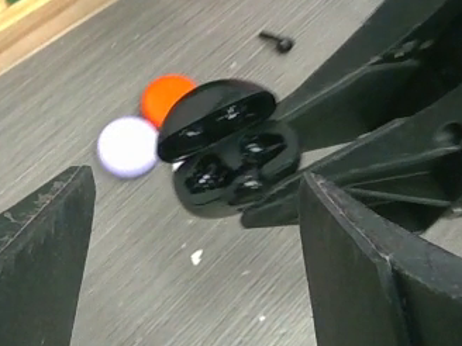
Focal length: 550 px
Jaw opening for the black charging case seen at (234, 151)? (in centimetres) 4.0 centimetres.
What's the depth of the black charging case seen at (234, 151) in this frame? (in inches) 7.7 inches.
